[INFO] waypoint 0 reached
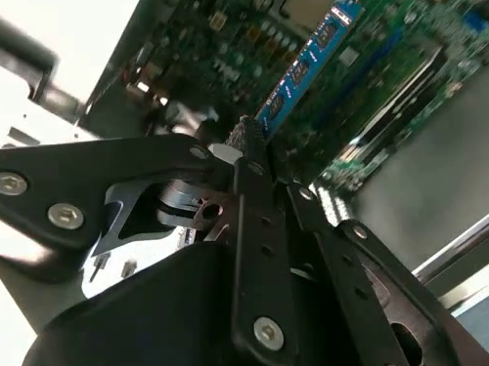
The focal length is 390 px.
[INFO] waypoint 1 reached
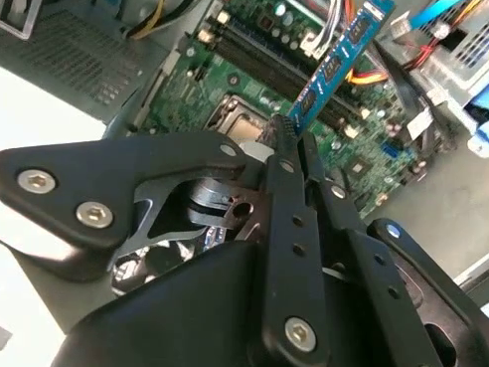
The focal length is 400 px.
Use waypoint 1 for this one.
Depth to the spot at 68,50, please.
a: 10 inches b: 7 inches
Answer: a: 10 inches
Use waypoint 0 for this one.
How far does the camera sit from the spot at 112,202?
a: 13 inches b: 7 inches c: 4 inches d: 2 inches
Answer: c: 4 inches
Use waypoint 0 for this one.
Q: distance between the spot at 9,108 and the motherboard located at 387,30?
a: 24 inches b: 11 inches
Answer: b: 11 inches
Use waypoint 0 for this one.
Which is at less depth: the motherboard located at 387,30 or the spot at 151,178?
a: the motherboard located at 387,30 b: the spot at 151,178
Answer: b: the spot at 151,178
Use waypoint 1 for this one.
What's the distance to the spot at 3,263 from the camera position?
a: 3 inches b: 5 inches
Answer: a: 3 inches
